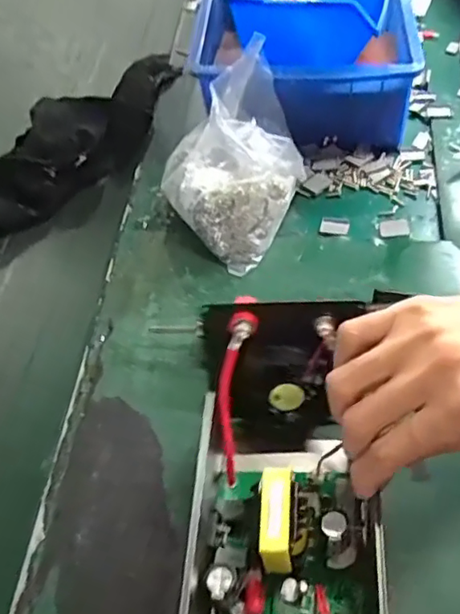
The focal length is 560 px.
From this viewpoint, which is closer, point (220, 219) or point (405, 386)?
point (405, 386)

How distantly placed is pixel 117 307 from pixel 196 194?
0.354ft

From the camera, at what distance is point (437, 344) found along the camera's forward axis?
23.9 cm

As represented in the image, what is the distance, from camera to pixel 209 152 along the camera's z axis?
18.70 inches

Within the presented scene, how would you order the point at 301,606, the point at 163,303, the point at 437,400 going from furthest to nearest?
the point at 163,303 > the point at 301,606 > the point at 437,400

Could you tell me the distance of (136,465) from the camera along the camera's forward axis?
37.1 cm

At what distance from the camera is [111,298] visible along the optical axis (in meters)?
0.46

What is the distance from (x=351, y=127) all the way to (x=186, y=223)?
18.9 centimetres

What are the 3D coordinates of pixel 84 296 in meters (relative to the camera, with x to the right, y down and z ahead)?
(-0.126, -0.007, 0.524)

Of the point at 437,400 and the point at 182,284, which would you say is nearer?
the point at 437,400

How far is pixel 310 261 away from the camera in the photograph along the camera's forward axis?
18.02 inches

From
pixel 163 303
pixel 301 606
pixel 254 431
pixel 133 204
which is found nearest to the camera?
pixel 301 606

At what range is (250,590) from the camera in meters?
0.29

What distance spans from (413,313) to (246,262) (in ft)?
0.72

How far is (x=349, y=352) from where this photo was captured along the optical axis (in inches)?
10.67

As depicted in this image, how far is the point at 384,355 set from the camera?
0.835ft

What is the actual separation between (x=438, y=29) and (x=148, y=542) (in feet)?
2.04

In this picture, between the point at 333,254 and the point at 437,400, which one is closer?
the point at 437,400

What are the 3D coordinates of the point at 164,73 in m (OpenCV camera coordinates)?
(-0.066, -0.248, 0.649)

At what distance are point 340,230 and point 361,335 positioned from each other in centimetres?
23.0

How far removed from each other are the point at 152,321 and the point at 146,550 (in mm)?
169

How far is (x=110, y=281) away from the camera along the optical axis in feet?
1.56

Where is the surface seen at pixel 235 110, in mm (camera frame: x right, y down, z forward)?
(7, -161, 488)
